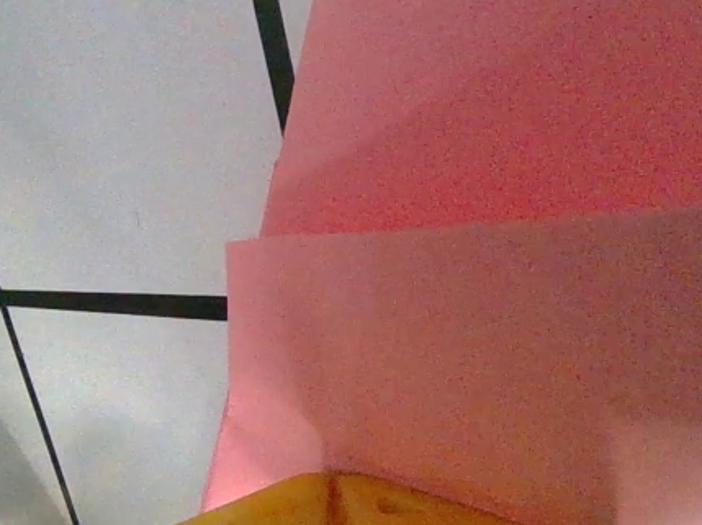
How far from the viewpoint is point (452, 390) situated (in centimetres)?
7.3

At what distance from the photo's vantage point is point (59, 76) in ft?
0.339

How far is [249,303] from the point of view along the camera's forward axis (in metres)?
0.091

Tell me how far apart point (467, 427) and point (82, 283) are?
0.260ft

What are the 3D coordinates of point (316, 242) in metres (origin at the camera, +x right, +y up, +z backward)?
(-0.004, 0.002, -0.080)

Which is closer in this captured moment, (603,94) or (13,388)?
(603,94)

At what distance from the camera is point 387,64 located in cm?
6.6

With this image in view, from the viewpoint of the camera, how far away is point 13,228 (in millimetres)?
129

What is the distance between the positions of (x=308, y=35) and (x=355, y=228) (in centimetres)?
2.2

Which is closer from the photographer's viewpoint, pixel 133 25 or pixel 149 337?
pixel 133 25

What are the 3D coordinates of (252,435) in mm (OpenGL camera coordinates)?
(-15, -27, -100)

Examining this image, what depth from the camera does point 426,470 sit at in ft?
0.260

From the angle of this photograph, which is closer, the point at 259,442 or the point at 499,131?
the point at 499,131

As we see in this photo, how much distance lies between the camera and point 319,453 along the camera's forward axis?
91 millimetres

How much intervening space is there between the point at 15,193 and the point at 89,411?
1.86 inches

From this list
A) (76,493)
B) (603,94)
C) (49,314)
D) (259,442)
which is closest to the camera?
(603,94)

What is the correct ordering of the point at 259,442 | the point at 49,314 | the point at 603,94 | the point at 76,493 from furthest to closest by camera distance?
the point at 76,493, the point at 49,314, the point at 259,442, the point at 603,94

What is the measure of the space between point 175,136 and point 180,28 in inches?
0.58

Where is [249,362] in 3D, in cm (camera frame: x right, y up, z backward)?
(-1.5, -1.5, -9.4)

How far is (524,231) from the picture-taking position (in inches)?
2.45

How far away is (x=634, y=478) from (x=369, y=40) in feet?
0.167

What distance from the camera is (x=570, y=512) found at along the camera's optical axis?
6.9cm

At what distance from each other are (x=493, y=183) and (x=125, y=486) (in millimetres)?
109
